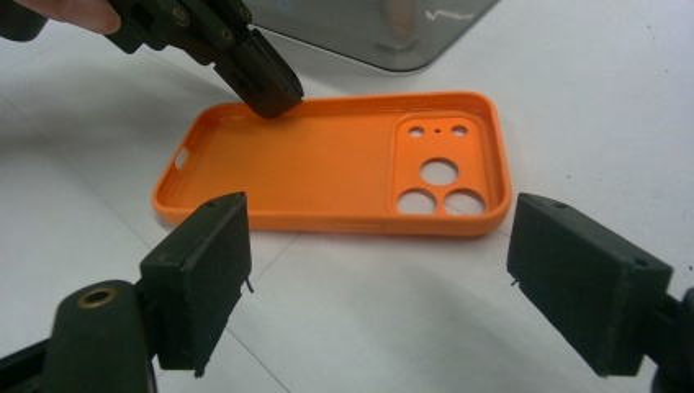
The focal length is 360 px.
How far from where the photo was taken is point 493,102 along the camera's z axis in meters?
0.183

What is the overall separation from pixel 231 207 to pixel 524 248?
73mm

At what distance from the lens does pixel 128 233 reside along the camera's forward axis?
0.539ft

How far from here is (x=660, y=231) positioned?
0.129 m

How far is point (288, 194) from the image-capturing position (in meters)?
0.161

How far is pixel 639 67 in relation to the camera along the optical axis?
7.24 inches

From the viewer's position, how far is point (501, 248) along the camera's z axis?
0.440 ft

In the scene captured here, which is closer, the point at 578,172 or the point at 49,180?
the point at 578,172

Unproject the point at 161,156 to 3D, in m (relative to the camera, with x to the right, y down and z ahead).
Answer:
(-0.101, -0.022, 0.193)

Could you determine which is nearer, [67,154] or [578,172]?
[578,172]

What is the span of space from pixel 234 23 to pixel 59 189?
130 mm

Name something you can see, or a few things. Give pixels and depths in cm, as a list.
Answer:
- case (328, 164): 16.8 cm
- box (385, 25): 20.2 cm

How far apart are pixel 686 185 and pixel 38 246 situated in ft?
0.929

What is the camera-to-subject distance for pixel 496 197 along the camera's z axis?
14.4cm

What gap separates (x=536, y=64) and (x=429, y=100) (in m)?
0.071

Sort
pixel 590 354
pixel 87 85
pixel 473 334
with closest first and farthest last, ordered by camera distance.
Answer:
pixel 590 354, pixel 473 334, pixel 87 85

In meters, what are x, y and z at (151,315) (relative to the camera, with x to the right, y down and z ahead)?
(-0.034, 0.021, 0.063)

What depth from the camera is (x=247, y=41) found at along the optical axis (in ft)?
0.536
